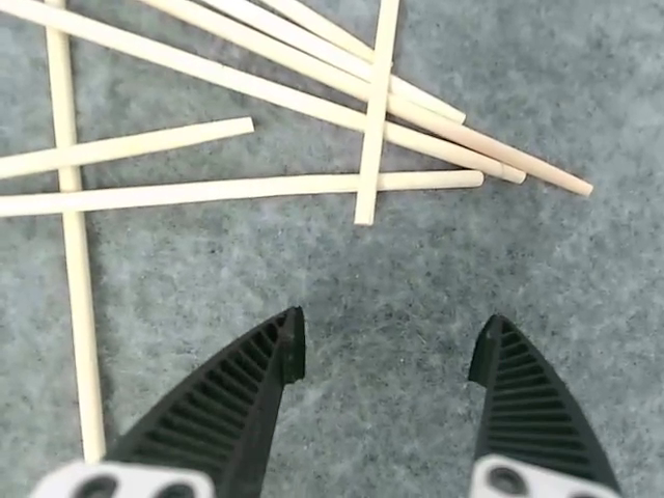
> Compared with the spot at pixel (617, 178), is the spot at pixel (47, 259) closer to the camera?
Yep.
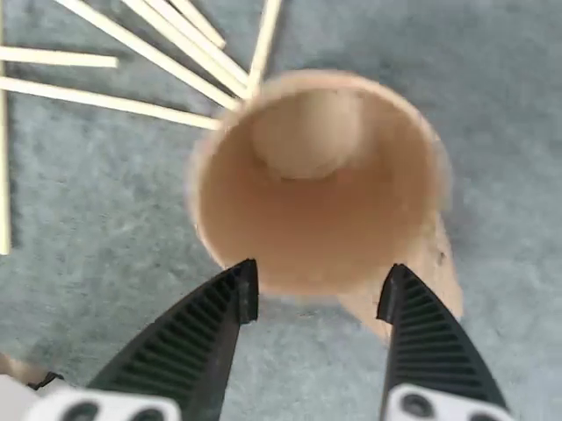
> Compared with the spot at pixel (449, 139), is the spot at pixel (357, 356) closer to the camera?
Nope.
